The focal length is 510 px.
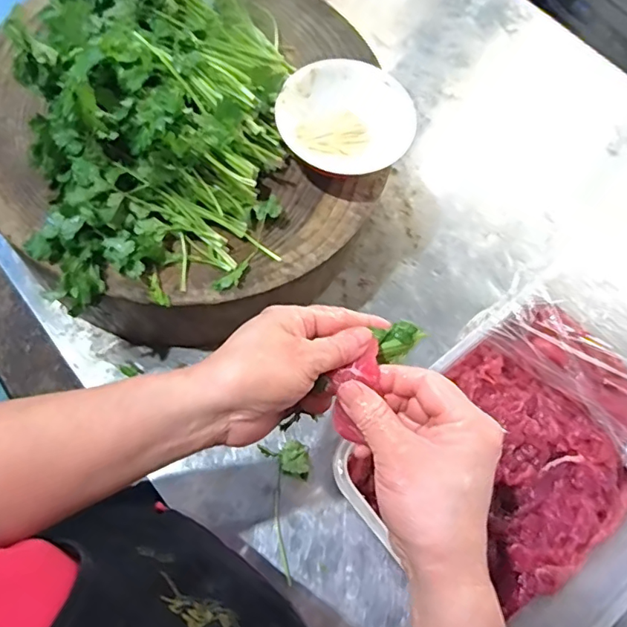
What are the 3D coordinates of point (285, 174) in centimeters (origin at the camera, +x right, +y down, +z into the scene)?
(-2.9, -12.9, 48.8)

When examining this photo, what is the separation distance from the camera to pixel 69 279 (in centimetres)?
40.6

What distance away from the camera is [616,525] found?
18.18 inches

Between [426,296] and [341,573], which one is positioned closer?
[341,573]

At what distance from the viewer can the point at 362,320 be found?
1.130 ft

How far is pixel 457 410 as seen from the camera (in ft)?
0.938

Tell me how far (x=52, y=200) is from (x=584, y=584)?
54.2 centimetres

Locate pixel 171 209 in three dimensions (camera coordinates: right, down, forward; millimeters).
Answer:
(-124, -89, 432)

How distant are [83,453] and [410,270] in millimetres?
425

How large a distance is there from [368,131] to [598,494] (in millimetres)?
389

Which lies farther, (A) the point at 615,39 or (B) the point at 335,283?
(A) the point at 615,39

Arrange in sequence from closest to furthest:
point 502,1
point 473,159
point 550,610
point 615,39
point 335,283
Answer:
point 550,610 < point 335,283 < point 473,159 < point 502,1 < point 615,39

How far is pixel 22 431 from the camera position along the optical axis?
0.829ft

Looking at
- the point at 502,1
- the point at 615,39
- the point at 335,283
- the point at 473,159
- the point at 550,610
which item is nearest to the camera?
the point at 550,610

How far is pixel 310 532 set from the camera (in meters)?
0.467

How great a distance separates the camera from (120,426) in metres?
0.261

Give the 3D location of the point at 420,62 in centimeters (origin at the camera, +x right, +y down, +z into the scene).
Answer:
(13.5, -32.9, 71.8)

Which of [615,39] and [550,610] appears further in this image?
[615,39]

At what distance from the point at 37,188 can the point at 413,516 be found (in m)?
0.404

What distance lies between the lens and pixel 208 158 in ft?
1.400

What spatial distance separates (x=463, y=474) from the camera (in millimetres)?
269

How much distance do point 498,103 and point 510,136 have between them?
0.051 meters

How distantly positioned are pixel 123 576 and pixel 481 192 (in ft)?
1.894
